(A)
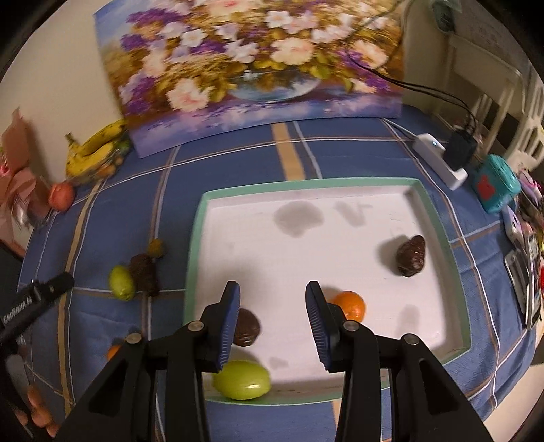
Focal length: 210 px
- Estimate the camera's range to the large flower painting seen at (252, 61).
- 0.265 meters
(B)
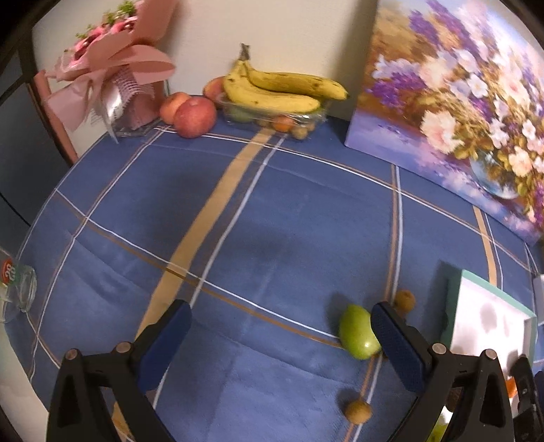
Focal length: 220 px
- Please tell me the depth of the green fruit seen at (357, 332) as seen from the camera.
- 0.153 meters
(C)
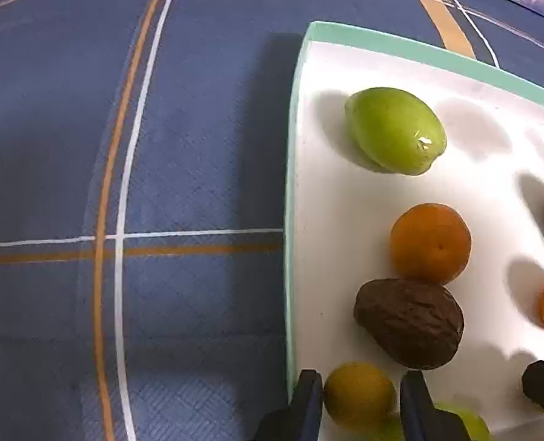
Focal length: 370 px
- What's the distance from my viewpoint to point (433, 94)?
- 0.206 meters
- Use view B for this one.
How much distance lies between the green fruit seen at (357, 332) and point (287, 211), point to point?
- 0.155 meters
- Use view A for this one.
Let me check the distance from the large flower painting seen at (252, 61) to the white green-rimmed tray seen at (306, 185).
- 0.248 meters
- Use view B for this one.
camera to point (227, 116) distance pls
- 0.353 meters
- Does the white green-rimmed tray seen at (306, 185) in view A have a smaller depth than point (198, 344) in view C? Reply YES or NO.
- NO
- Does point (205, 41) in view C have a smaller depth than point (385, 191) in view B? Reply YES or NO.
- YES
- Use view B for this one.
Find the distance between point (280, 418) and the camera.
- 0.133 meters
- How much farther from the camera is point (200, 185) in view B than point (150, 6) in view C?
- 0.061 meters
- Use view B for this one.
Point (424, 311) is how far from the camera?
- 0.186 meters
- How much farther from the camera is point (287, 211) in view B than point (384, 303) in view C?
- 0.125 meters
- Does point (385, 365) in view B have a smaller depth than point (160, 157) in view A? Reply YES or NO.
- YES
